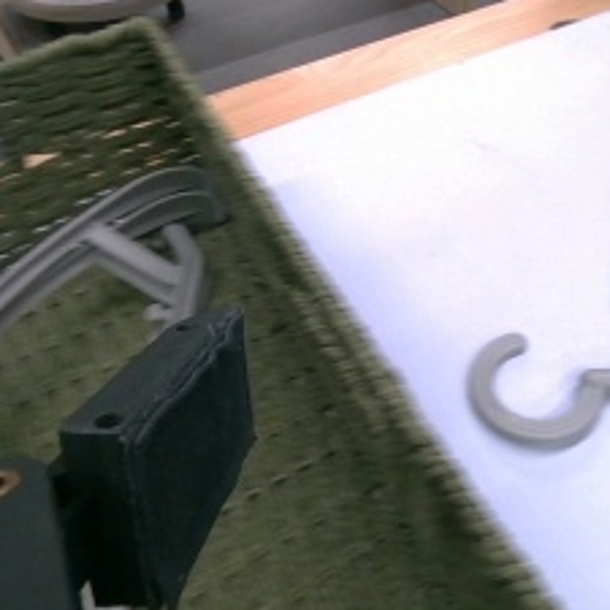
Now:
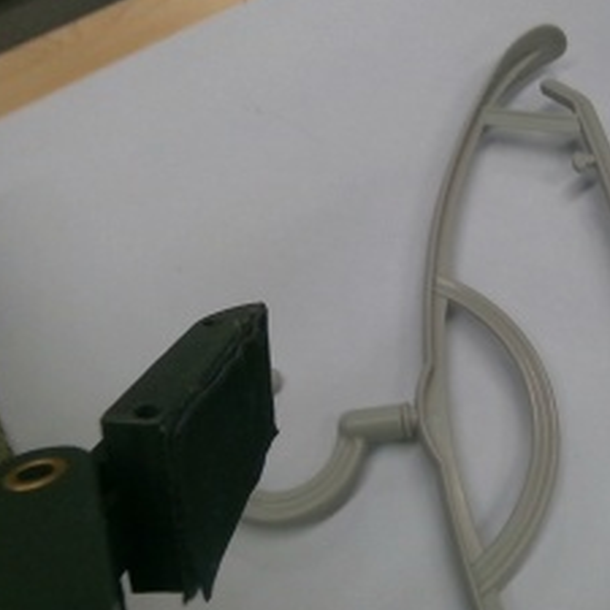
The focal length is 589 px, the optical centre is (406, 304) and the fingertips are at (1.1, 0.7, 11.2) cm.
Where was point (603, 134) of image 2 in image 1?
out of view
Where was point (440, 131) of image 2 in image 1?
out of view
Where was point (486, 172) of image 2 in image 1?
out of view
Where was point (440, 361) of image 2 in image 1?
out of view
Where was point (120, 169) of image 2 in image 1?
[375, 176]
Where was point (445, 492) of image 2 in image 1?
out of view
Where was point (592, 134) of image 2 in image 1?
out of view
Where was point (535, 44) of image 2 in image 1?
out of view
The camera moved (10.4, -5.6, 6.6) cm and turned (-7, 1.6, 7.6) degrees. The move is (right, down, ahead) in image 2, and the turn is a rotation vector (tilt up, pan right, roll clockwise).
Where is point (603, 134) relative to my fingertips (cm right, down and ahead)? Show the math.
In image 1: out of view, so can't triangulate
Depth ≈ 28.6 cm
Right of the camera = (x - centre x) · depth / focal length = (603 - 406) · 28.6 / 589 = 9.6 cm
Down from the camera = (y - centre y) · depth / focal length = (134 - 304) · 28.6 / 589 = -8.3 cm
Offset = (right, down, depth) - fingertips = (9.6, -8.3, 28.6) - (1.1, 0.7, 11.2) = (8.5, -9.0, 17.4) cm
Between the fingers? no
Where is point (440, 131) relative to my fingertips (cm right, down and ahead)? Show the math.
In image 1: out of view, so can't triangulate
Depth ≈ 30.8 cm
Right of the camera = (x - centre x) · depth / focal length = (440 - 406) · 30.8 / 589 = 1.8 cm
Down from the camera = (y - centre y) · depth / focal length = (131 - 304) · 30.8 / 589 = -9.0 cm
Offset = (right, down, depth) - fingertips = (1.8, -9.0, 30.8) - (1.1, 0.7, 11.2) = (0.7, -9.7, 19.6) cm
Between the fingers? no
